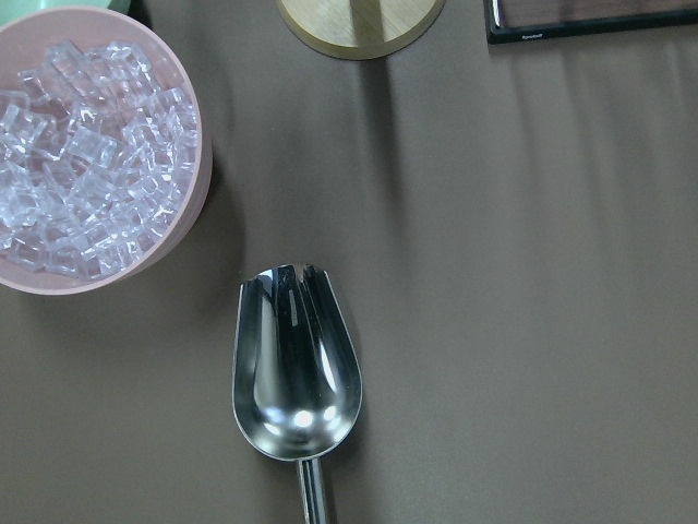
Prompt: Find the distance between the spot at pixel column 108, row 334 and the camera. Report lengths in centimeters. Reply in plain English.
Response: The spot at pixel column 108, row 334 sits 42.8 cm from the camera.

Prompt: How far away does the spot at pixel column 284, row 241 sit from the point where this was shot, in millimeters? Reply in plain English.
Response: The depth of the spot at pixel column 284, row 241 is 418 mm.

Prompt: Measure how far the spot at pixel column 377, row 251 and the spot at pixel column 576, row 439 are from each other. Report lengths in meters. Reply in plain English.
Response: Between the spot at pixel column 377, row 251 and the spot at pixel column 576, row 439, the distance is 0.210 m.

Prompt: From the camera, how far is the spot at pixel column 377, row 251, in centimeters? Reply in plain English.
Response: From the viewpoint of this photo, the spot at pixel column 377, row 251 is 41.0 cm away.

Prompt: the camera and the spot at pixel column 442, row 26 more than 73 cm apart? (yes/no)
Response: No

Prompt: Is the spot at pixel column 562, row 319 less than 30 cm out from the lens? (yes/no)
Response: No

